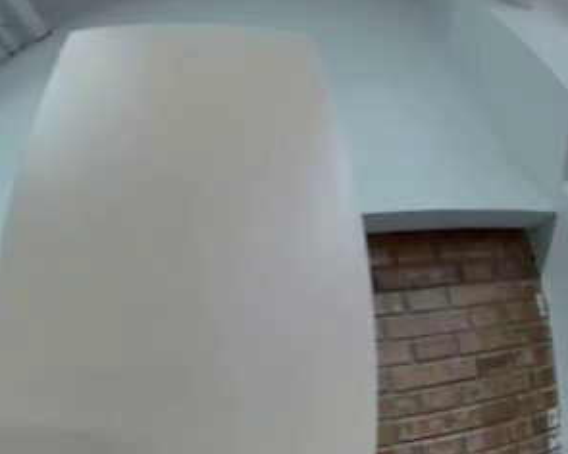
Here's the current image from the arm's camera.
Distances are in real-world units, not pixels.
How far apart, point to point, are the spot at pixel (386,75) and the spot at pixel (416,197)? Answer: Straight line: 43.8 centimetres.
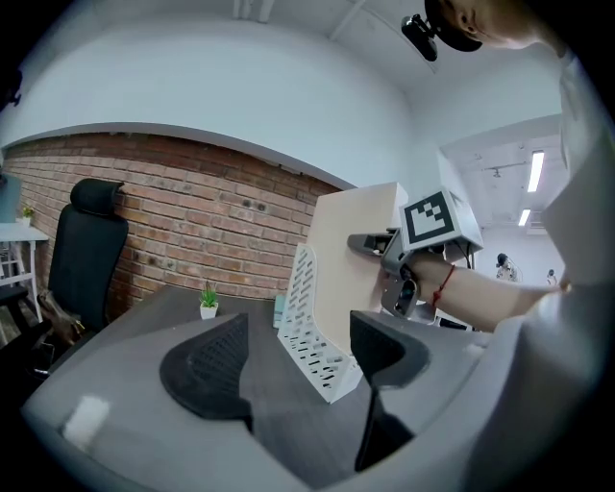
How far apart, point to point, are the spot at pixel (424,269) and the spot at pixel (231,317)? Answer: Straight line: 20.4 centimetres.
